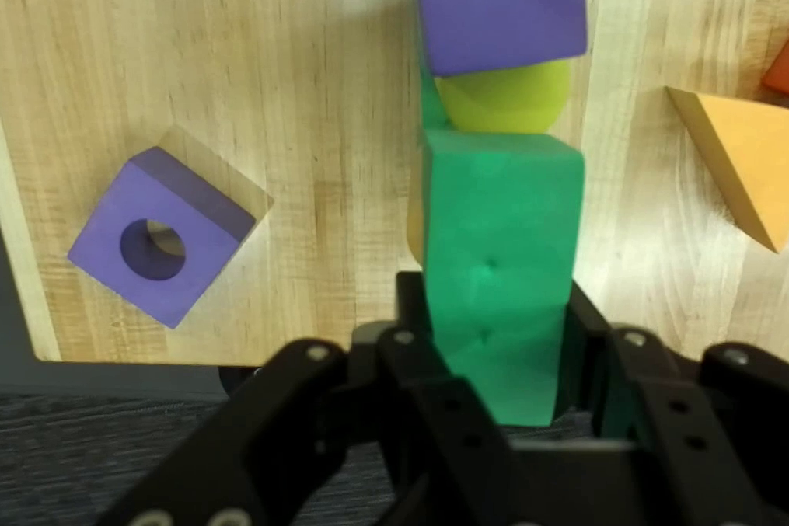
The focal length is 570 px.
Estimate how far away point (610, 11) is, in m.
0.302
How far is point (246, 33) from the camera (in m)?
0.316
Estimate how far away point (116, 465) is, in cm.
175.9
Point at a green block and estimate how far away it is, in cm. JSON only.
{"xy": [501, 178], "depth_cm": 14.0}
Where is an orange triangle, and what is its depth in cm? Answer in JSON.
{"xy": [764, 143], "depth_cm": 28.4}
